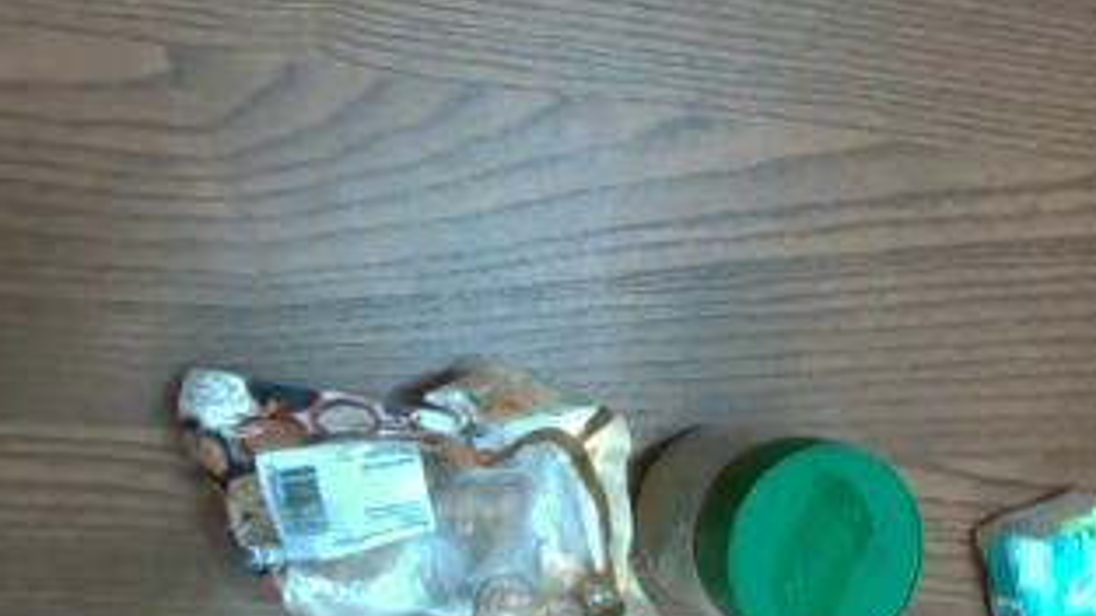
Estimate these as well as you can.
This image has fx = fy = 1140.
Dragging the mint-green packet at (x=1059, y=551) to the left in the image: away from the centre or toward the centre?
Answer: toward the centre
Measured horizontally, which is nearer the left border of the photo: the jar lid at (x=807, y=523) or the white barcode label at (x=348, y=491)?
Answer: the white barcode label
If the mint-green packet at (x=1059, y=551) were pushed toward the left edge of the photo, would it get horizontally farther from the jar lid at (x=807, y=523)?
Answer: no
